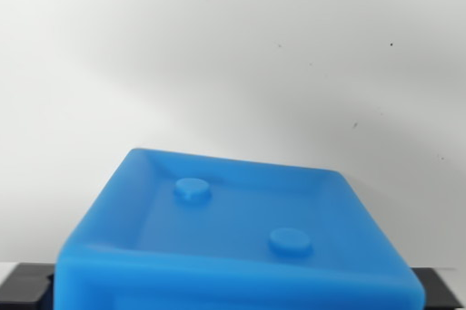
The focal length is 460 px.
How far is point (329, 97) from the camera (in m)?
0.109
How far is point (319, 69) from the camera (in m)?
0.107
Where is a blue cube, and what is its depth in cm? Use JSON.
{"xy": [204, 265], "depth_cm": 7.0}
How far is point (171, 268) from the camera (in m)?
0.069
